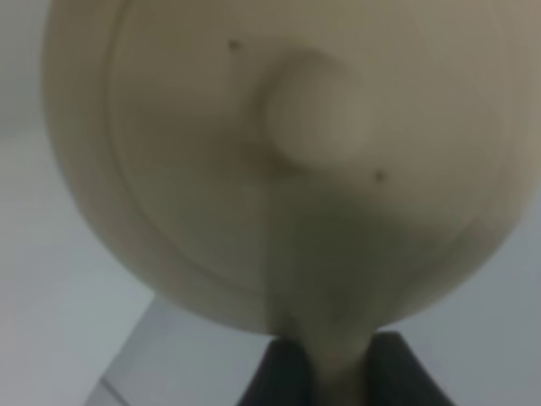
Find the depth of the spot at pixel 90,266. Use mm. Close to 275 mm.
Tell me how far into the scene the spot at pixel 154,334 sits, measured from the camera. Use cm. 40.1 cm.
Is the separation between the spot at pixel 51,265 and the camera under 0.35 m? yes
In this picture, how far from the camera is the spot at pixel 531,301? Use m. 0.358 m or so.
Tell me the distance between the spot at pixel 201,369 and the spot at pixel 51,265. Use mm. They're about 184 mm apart.
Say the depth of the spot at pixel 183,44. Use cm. 12.0 cm, roughly.
